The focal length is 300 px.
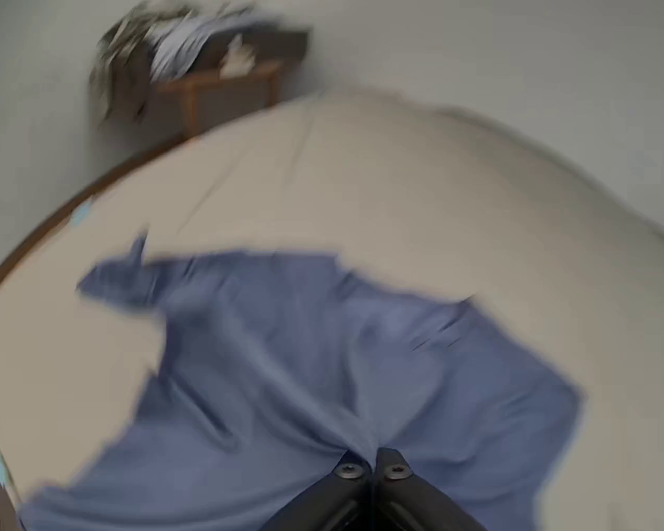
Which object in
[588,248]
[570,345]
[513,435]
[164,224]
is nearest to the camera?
[513,435]

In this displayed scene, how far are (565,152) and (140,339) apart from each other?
1.379 metres

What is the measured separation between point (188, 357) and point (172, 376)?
2.4 cm

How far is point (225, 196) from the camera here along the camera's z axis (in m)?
0.473

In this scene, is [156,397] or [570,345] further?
[570,345]

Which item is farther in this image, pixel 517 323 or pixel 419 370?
pixel 517 323

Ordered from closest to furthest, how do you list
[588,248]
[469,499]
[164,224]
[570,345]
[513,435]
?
[469,499] → [513,435] → [570,345] → [164,224] → [588,248]

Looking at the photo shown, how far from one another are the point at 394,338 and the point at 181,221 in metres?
0.353

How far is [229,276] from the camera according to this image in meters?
0.334

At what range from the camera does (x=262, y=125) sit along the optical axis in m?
0.736

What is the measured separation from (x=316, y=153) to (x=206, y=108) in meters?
0.917

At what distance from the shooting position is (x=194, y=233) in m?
0.404

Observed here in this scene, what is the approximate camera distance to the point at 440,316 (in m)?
0.316

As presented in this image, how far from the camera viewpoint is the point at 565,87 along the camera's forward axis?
0.761 meters

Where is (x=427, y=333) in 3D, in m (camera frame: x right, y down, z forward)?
(0.101, 0.071, 0.299)

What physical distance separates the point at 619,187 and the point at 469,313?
3.840ft

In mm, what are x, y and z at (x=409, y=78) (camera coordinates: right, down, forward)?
(285, -794, 1082)

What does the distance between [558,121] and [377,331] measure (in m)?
1.168

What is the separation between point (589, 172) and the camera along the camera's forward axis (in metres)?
0.871

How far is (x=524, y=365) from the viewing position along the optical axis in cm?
27.4

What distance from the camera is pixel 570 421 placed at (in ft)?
0.729

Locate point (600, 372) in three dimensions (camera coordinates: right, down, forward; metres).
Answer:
(0.357, 0.128, 0.268)

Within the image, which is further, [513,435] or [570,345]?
[570,345]
